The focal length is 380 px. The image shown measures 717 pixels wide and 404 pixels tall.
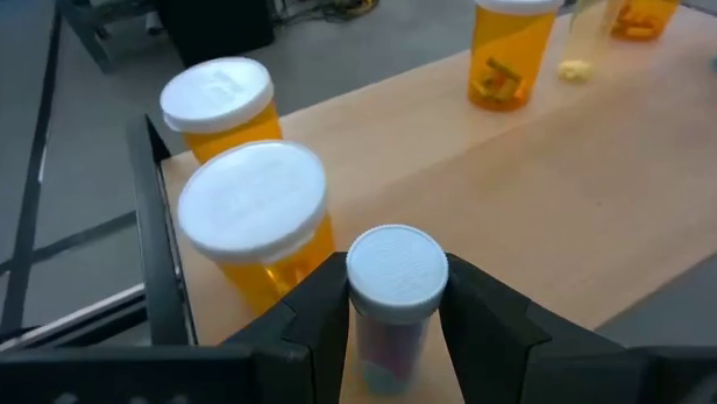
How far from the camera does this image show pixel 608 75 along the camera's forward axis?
0.24 m

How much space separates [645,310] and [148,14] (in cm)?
309.1

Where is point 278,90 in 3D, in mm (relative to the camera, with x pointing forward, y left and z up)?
(2051, 433, 607)

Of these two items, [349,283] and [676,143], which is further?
[676,143]

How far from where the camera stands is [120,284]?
1.34 meters

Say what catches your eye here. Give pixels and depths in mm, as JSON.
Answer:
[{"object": "small bottle", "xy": [394, 295], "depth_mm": 87}]

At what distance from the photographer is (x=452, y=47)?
7.116 ft

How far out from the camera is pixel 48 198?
1.69 m

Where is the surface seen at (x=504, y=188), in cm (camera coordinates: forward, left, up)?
(18.9, -7.4, 0.7)

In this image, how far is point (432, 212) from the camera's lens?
0.18 m

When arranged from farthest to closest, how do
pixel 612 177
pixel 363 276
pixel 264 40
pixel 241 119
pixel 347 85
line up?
pixel 264 40
pixel 347 85
pixel 612 177
pixel 241 119
pixel 363 276

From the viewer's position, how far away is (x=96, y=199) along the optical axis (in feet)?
5.41

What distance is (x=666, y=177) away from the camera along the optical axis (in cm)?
18.3

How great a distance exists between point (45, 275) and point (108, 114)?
1032 mm

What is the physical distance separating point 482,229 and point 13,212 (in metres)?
2.17

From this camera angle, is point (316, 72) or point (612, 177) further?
point (316, 72)

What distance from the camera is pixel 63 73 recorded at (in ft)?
7.98

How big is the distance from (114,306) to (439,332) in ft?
0.97
